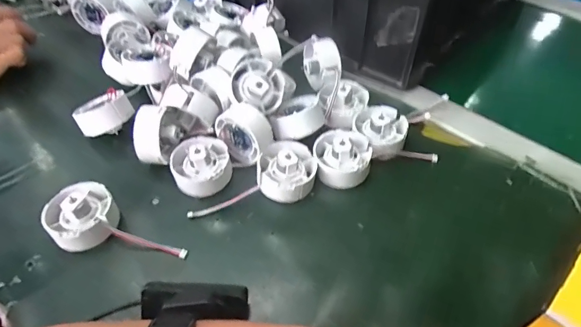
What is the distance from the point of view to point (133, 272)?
0.34 m

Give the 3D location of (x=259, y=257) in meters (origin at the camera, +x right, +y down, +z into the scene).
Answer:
(-0.026, 0.078, 0.340)

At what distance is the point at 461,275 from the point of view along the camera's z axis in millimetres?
324

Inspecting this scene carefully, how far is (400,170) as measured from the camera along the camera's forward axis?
0.40m

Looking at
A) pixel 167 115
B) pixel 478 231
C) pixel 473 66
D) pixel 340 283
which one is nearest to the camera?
pixel 340 283

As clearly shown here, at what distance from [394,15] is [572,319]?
0.32 meters

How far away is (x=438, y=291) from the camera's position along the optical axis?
1.041 feet

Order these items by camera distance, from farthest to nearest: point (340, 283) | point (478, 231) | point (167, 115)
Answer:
point (167, 115), point (478, 231), point (340, 283)

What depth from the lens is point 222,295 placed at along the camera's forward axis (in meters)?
0.27

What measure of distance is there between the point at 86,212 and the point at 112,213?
22 millimetres

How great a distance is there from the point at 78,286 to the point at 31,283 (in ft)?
0.12

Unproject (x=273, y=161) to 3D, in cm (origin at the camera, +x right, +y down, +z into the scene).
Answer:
(-1.6, -0.2, 38.4)

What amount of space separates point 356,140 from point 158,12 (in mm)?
342

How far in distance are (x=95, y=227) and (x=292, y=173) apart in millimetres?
171

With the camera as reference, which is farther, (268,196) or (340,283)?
(268,196)

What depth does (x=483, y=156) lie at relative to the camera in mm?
400

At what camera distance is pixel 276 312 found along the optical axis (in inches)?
12.29

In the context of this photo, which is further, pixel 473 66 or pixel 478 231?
pixel 473 66

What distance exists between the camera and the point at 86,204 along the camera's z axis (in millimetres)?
346

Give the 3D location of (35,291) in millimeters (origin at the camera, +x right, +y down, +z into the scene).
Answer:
(-207, 104, 333)

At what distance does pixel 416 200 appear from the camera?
37.4 cm

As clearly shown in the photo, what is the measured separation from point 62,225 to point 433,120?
14.69 inches

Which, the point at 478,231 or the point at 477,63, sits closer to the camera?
the point at 478,231
